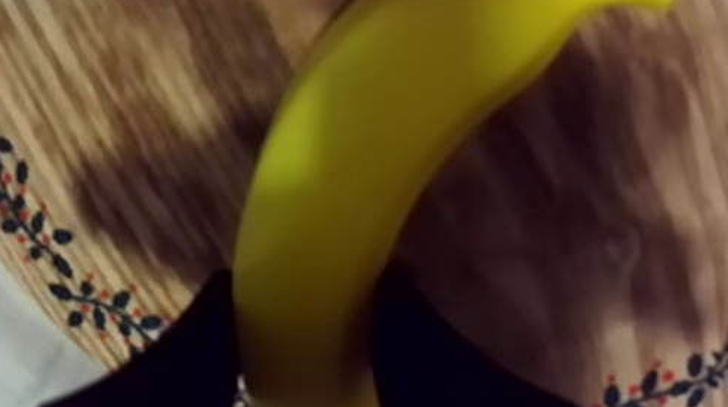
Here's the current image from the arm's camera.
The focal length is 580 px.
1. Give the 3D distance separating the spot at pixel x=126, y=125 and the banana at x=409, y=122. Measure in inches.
Around 3 in.
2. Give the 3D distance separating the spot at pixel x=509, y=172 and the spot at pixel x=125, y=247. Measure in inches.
Around 4 in.
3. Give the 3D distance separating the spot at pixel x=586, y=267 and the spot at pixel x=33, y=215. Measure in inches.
Around 6 in.
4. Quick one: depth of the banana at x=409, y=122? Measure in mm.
Around 105 mm.
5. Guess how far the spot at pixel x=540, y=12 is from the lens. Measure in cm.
Around 10 cm.
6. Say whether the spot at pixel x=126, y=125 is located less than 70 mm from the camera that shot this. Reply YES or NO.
NO.
